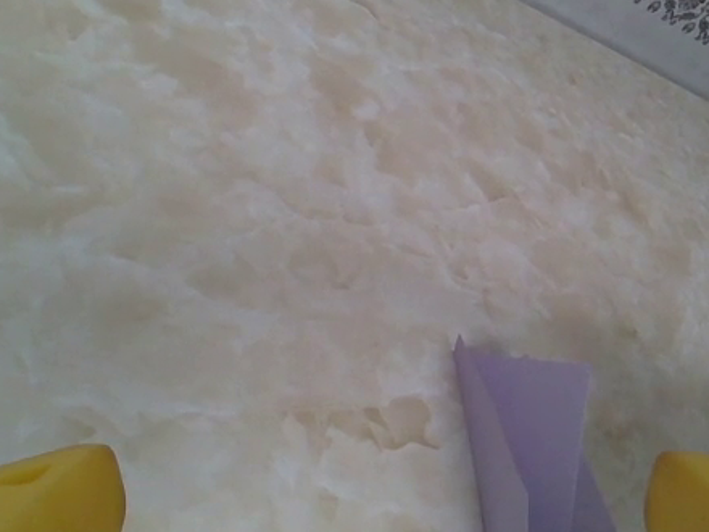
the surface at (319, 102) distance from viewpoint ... 0.40 m
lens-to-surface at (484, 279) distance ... 0.40 m
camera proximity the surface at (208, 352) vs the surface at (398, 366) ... the surface at (208, 352)
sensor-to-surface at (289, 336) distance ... 0.31 m
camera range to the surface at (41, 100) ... 0.30 m
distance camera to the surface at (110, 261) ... 0.28 m
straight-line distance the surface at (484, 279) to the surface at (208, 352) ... 0.19 m
